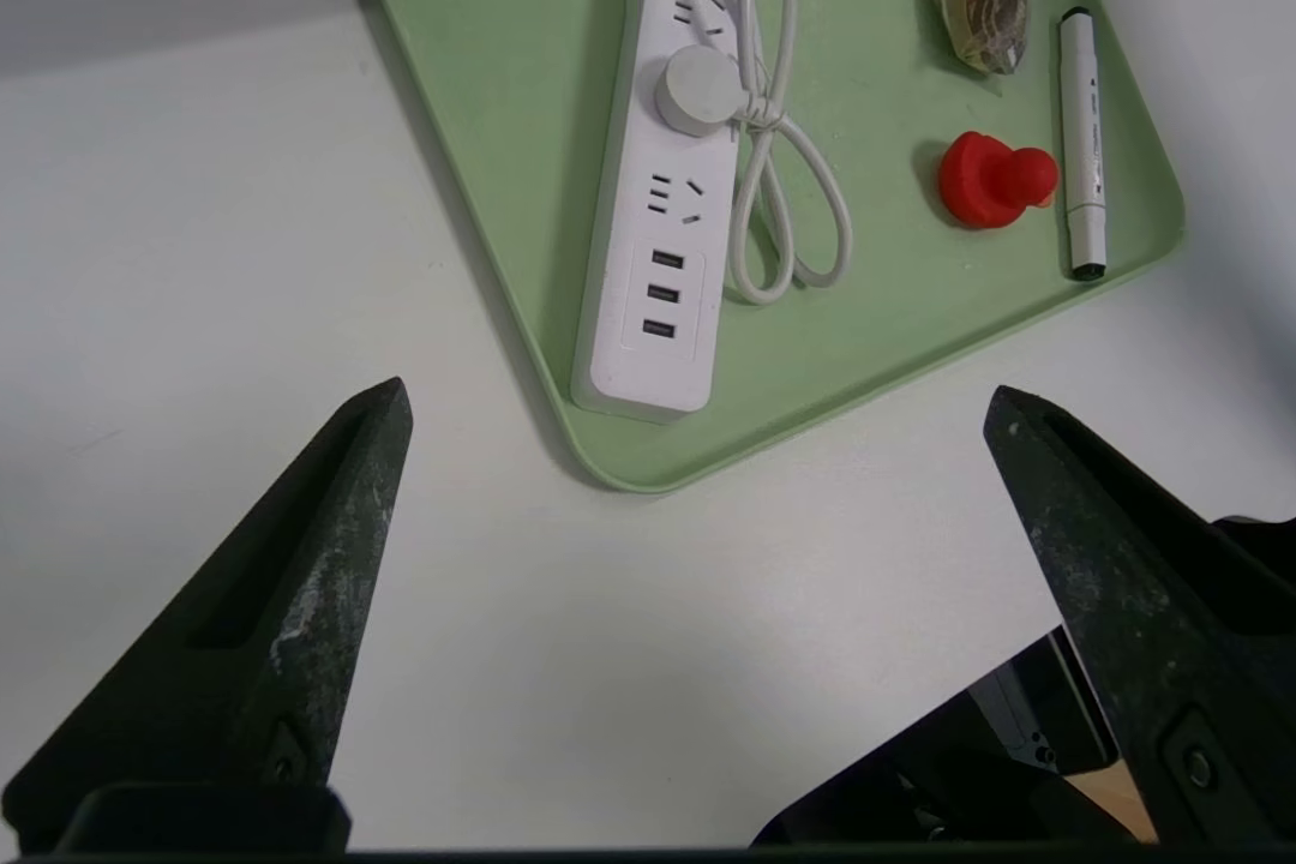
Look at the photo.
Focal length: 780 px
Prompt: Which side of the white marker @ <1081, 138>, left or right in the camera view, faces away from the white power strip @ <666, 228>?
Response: Right.

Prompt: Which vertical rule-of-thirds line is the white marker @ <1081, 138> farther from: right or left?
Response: Left.

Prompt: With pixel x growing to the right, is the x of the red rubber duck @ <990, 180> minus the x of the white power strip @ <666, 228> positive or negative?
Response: Positive.

